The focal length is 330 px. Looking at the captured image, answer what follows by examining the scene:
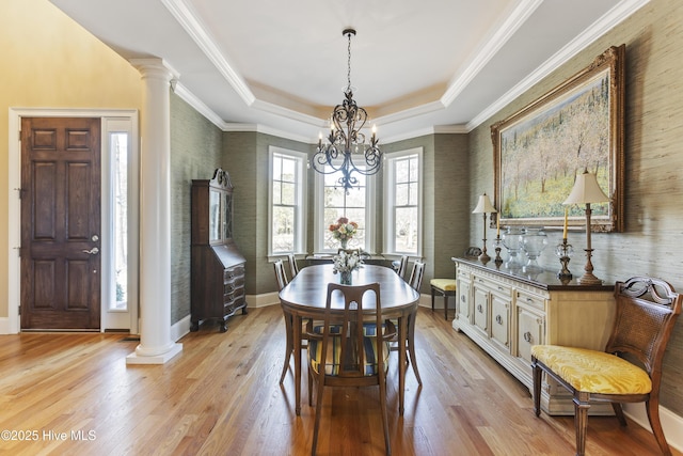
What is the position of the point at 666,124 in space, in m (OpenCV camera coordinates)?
(2.03, -0.65, 2.03)

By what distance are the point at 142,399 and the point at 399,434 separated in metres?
1.89

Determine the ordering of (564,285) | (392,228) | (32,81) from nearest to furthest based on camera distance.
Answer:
(564,285) < (32,81) < (392,228)

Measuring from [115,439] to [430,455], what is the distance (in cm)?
188

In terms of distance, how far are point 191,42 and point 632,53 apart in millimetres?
3405

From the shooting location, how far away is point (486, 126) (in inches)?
178

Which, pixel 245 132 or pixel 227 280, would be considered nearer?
pixel 227 280

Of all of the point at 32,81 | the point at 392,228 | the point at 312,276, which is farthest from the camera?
the point at 392,228

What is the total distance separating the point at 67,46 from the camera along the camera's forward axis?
3879 millimetres

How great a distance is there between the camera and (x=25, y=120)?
12.5ft

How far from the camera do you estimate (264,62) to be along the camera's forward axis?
148 inches

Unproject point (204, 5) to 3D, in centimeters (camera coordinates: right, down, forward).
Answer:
(-113, -183, 268)

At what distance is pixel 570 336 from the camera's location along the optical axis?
7.44 feet

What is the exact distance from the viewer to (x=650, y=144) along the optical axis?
7.04ft

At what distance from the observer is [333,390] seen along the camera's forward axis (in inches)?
103

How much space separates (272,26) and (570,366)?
3.53 metres

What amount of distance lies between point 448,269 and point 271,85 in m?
3.74

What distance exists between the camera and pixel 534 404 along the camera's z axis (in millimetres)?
2334

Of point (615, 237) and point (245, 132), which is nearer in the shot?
point (615, 237)

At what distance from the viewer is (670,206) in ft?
6.59

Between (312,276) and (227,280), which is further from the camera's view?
(227,280)

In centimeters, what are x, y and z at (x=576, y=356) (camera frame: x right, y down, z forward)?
(149, 81, 206)

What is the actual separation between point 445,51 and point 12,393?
492 centimetres
